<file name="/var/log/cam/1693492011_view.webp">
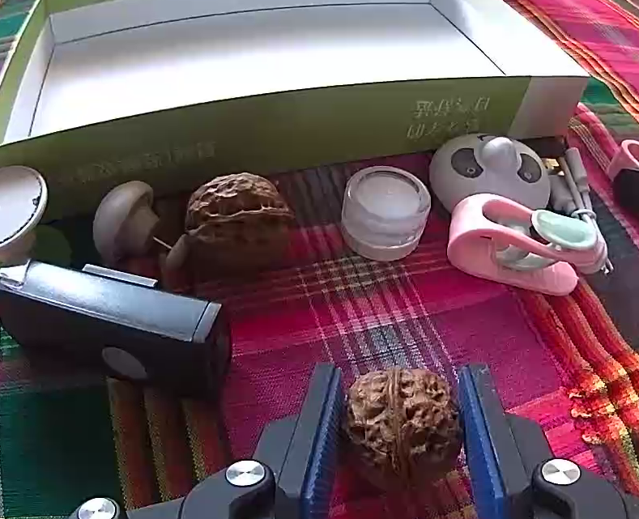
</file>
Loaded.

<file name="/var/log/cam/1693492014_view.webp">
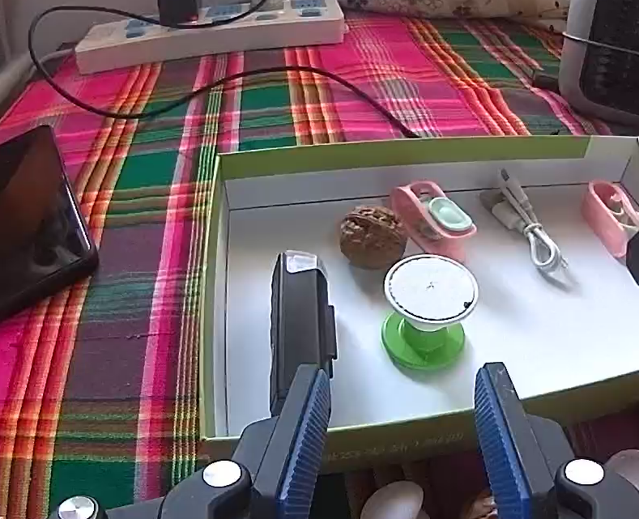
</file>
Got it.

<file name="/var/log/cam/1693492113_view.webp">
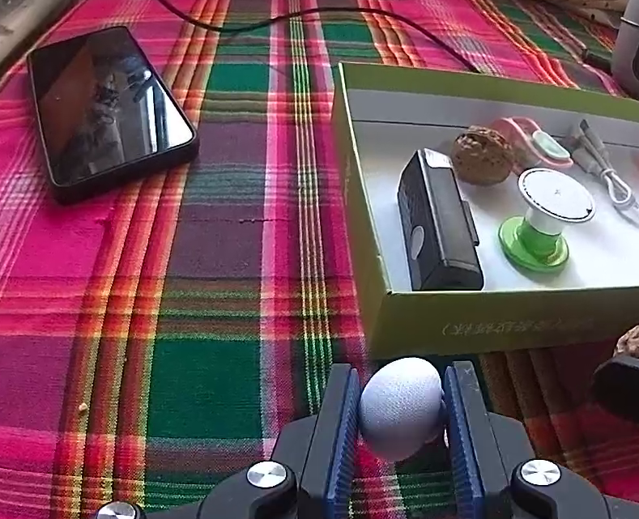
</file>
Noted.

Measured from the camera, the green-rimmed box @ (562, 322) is 6 inches away.
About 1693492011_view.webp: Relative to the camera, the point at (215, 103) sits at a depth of 6 inches.
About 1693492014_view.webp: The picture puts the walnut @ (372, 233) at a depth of 8 inches.
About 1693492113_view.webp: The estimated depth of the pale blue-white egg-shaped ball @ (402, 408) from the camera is 4 inches.
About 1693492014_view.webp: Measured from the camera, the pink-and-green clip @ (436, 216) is 9 inches away.
